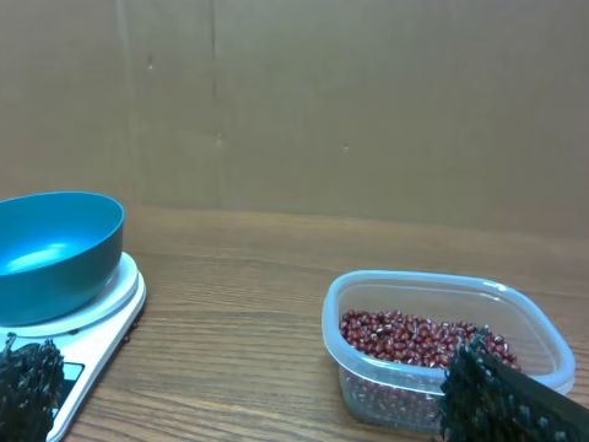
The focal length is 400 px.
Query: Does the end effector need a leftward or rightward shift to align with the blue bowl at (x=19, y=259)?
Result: Should be left.
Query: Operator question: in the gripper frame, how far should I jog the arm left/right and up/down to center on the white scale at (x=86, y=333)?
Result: Go 150 mm to the left and 163 mm down.
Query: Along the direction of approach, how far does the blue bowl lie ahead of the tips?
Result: Close to 285 mm.
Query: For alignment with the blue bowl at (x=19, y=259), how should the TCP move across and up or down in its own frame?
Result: The sideways and vertical offset from the gripper's axis to the blue bowl at (x=19, y=259) is 250 mm to the left and 139 mm down.
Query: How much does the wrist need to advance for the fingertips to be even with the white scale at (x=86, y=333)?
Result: Looks like 201 mm.
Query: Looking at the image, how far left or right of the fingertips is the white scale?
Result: 150 mm to the left.
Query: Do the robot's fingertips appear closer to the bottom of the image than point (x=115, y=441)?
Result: No.
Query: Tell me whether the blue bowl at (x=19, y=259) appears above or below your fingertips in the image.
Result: In the image, the blue bowl at (x=19, y=259) is above the fingertips.
